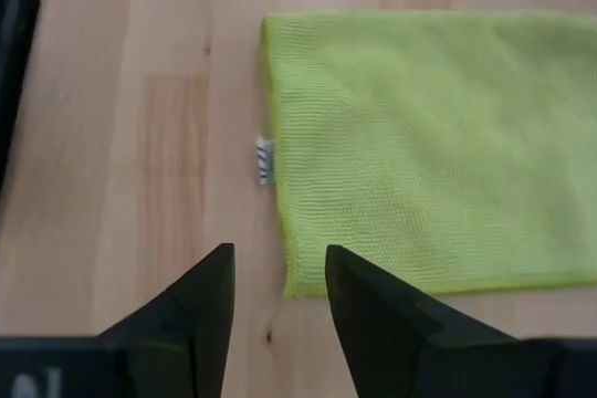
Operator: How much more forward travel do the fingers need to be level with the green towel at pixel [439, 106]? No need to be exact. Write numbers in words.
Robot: ten centimetres
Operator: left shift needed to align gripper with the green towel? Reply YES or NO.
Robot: NO
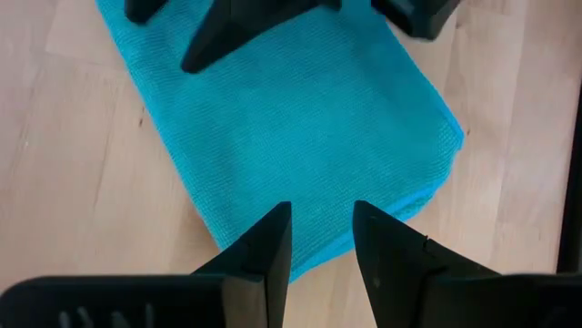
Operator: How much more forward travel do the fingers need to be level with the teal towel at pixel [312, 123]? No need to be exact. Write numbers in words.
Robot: seven centimetres
